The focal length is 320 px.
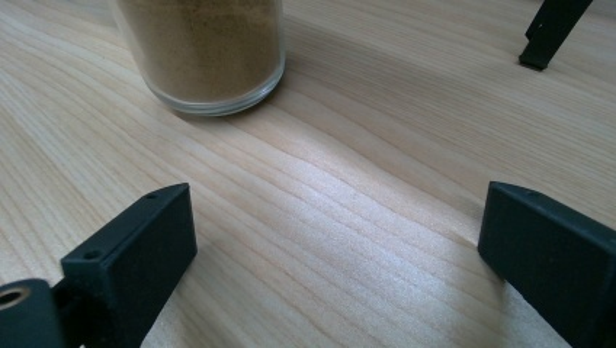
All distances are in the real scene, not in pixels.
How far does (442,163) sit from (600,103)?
10.0 centimetres

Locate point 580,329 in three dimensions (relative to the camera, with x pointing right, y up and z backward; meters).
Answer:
(0.053, -0.031, -0.061)

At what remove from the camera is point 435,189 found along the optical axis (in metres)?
0.125

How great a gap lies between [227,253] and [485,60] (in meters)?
0.176

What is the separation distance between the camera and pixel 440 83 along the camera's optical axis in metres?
0.168

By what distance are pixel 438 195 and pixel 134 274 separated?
0.106 metres

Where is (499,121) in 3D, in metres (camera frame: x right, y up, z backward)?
(0.092, 0.025, -0.151)

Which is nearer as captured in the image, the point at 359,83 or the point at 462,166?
the point at 462,166

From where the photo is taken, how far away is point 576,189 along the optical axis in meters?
0.126

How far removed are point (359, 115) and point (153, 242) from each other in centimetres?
11.0

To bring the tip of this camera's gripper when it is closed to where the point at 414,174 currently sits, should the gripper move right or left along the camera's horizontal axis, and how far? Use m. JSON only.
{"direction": "right", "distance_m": 0.035}

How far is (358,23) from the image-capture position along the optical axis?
20.5 centimetres

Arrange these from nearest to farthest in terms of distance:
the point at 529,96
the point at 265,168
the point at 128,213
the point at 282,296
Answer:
the point at 128,213 → the point at 282,296 → the point at 265,168 → the point at 529,96

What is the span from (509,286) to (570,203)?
4.9cm

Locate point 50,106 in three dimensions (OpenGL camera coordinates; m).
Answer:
(-0.124, 0.032, -0.151)

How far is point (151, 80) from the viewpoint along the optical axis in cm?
13.7

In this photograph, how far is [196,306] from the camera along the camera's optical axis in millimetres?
97

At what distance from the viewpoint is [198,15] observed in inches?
4.37

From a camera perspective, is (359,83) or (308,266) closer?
(308,266)

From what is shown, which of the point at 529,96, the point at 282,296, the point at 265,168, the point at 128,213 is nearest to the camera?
the point at 128,213

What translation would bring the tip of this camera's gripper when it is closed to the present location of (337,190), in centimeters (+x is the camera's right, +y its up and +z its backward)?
(0.3, 0.0, -1.2)

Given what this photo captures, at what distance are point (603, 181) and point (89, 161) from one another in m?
0.213

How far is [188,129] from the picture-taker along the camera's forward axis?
0.143 meters

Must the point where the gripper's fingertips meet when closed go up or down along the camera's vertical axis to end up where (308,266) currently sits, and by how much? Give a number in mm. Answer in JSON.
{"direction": "down", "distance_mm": 24}

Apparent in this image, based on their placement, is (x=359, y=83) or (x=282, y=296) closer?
(x=282, y=296)

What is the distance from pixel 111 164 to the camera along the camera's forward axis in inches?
5.12

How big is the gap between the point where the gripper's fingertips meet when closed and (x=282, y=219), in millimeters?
21
